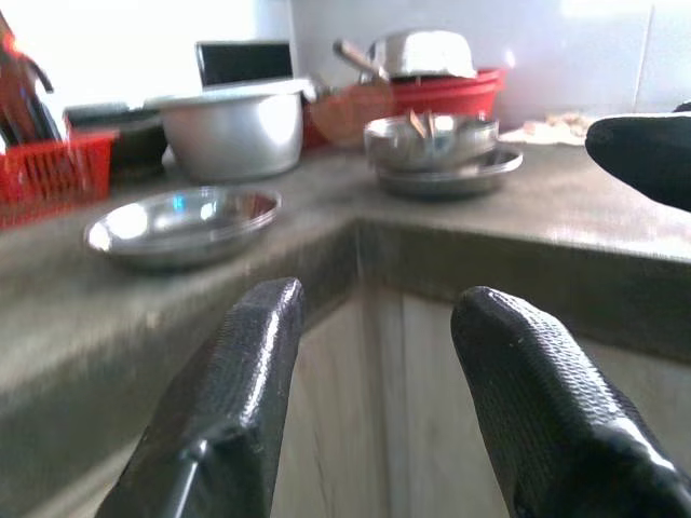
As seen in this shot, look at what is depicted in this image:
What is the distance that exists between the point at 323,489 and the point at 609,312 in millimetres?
352

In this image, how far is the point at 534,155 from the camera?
62.4 cm

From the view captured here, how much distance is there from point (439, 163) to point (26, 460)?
39.2 centimetres

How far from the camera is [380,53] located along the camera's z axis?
2.308 feet

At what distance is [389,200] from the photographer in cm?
47.7

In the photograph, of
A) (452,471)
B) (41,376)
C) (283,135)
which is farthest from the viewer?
(283,135)

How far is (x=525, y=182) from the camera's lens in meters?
0.494

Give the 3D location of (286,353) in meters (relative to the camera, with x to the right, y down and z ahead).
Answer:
(-0.011, 0.017, 0.076)

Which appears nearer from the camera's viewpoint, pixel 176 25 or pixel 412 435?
pixel 412 435

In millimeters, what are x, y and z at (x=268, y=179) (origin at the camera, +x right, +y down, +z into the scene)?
(-117, -112, 636)

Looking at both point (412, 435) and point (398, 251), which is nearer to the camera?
point (398, 251)

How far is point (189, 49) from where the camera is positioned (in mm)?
881

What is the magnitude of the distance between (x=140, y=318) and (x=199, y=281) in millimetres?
53

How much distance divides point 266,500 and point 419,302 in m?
0.391

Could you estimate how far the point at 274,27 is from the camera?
103.0cm

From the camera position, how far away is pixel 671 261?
29.1 cm

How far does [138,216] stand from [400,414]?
0.386 meters

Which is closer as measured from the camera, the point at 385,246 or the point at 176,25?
the point at 385,246

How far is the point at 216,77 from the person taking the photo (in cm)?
93.6

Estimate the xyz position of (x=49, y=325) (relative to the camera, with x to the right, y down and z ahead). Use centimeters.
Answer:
(-19.5, 4.4, 28.3)

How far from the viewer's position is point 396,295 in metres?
0.458

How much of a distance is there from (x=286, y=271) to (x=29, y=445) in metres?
0.200

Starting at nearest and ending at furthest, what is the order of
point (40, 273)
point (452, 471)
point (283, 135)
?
point (40, 273), point (452, 471), point (283, 135)
